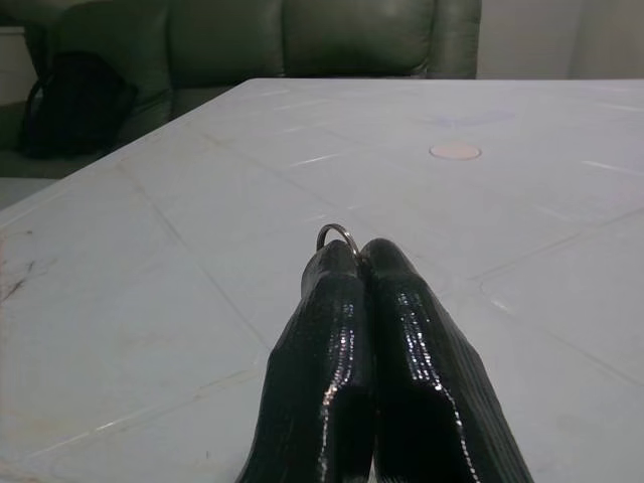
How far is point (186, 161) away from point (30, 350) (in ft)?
0.853

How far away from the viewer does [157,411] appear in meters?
0.165

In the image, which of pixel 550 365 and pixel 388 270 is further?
pixel 550 365

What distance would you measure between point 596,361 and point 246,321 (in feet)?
0.518

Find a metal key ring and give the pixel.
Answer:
(335, 233)

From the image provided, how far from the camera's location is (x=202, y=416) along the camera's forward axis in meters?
0.161

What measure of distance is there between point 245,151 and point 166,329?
273 mm

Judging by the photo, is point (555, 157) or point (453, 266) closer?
point (453, 266)

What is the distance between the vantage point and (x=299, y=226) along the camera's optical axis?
287mm

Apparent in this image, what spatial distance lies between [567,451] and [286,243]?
0.182m

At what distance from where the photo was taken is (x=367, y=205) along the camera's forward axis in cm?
31.2

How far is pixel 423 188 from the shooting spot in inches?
13.10

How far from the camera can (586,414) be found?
0.504ft

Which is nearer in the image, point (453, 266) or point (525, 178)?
point (453, 266)

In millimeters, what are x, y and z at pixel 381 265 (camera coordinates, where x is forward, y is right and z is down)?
(83, 12, 5)

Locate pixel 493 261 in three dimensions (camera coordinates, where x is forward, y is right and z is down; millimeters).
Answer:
(241, 100, 13)

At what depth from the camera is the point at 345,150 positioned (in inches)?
16.60

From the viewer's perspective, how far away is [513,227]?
10.73 inches
